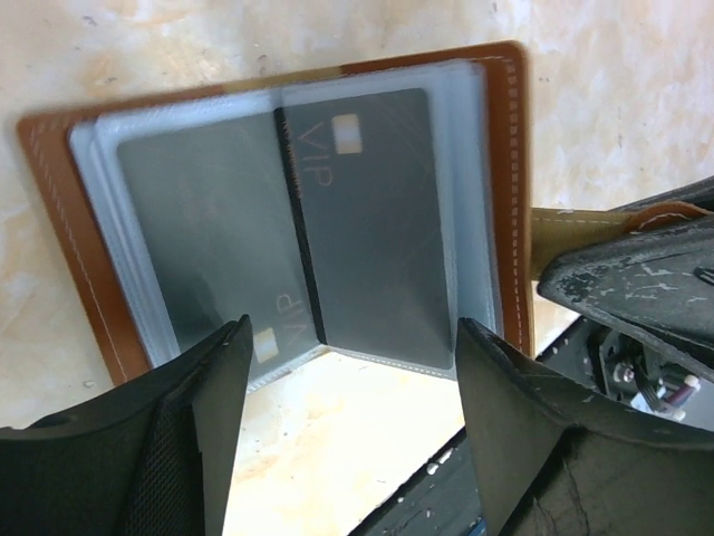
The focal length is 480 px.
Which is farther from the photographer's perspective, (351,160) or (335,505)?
(335,505)

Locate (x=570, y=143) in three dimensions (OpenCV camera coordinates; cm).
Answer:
(11.1, -6.5, 25.1)

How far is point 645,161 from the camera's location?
0.966ft

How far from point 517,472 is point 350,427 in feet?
0.41

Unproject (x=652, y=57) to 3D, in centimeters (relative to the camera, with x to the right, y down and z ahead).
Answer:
(17.0, -12.1, 27.6)

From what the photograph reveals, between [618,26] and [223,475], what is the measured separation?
281 millimetres

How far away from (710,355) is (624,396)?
0.22 metres

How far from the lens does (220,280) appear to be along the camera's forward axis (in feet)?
0.51

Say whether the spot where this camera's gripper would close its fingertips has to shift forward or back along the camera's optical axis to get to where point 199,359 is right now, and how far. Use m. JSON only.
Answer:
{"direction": "back", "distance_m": 0.042}

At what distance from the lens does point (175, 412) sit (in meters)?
0.09

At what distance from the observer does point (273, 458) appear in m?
0.19

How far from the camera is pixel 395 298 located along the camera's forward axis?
0.487 feet

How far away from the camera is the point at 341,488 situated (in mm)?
215

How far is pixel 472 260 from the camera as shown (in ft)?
0.43

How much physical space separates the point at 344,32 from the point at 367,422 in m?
0.16

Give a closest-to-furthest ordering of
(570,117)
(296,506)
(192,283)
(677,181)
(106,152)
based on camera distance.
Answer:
(106,152)
(192,283)
(296,506)
(570,117)
(677,181)

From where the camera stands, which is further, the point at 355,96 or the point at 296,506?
the point at 296,506

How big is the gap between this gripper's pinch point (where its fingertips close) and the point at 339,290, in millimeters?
18

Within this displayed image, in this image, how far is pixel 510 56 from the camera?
0.11m

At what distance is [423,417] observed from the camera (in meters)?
0.23

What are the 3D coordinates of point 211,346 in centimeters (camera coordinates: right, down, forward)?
(-3.5, 1.9, 11.6)

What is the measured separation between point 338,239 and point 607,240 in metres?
0.08

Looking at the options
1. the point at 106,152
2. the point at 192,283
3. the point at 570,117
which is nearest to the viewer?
the point at 106,152

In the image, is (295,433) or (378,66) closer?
(378,66)

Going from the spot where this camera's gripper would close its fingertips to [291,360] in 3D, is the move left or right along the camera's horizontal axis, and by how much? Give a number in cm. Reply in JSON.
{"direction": "left", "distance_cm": 2.3}

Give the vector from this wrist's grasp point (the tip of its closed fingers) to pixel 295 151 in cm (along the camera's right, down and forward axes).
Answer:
(-1.8, -5.6, 0.2)

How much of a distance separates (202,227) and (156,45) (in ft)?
0.18
